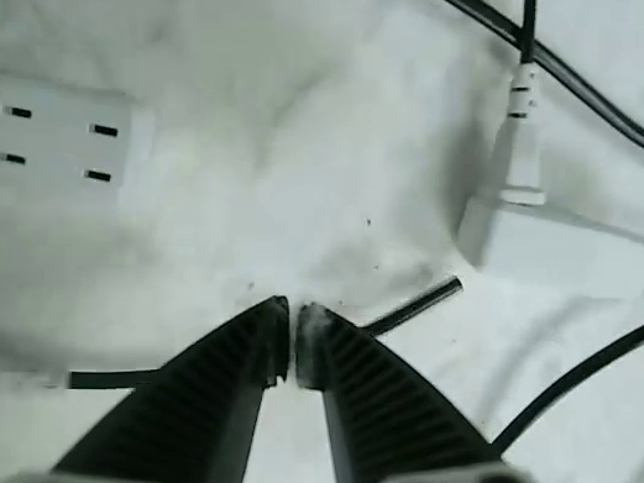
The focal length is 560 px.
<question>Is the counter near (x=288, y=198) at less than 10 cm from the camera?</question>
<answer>No</answer>
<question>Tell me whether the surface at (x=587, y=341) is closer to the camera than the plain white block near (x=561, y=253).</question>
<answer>No</answer>
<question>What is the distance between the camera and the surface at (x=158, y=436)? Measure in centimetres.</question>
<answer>Its depth is about 8.9 cm.</answer>
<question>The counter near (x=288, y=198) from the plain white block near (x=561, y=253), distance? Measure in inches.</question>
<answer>Just about 3.3 in.</answer>
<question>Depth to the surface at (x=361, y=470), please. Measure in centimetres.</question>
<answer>I'd say 8.5 cm.</answer>
